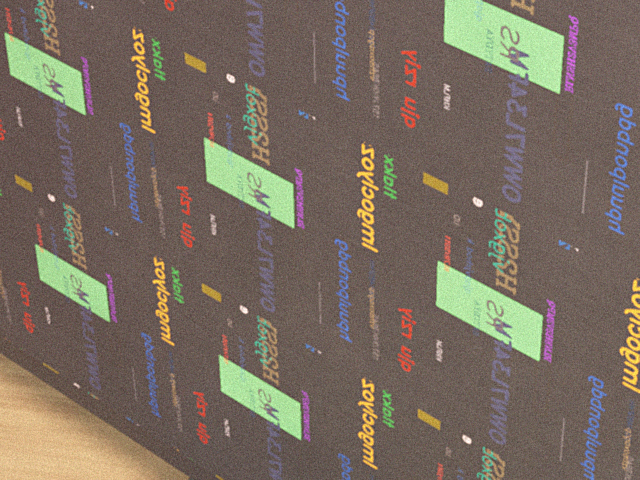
How much farther from the viewer is pixel (69, 406) than pixel (102, 359)? Tell me briefly.
=> Roughly 15.9 centimeters farther from the camera.
Could you work out the distance between pixel (619, 90) and pixel (526, 268)? Answer in a sentence.
=> The distance is about 7.4 centimeters.
So how far away from us is pixel (286, 60) in this picture? Tell me briefly.
=> 55.0 centimeters from the camera.
I need to know: is pixel (526, 268) nearer the camera than pixel (244, 403) is? Yes or no?
=> yes
Please report the distance between the lens and pixel (619, 90). Answer in a sentence.
=> The camera is 46.9 centimeters from pixel (619, 90).
So is pixel (491, 146) further from the camera than 20 centimeters, would you say? Yes or no?
=> yes
How far is pixel (491, 146) to pixel (102, 359)? Tell me briefly.
=> Straight line: 24.7 centimeters.
